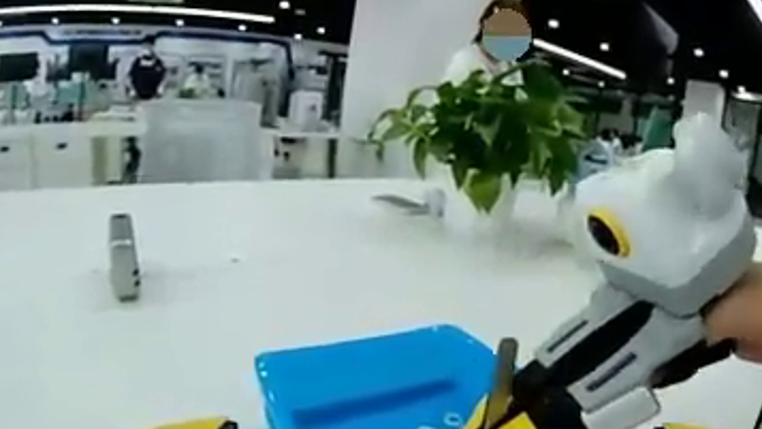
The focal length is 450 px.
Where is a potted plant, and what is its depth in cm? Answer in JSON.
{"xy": [498, 133], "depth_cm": 75.0}
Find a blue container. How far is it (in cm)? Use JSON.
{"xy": [366, 412], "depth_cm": 31.1}
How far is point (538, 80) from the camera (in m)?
0.783
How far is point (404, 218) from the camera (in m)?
0.926
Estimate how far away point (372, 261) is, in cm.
65.2
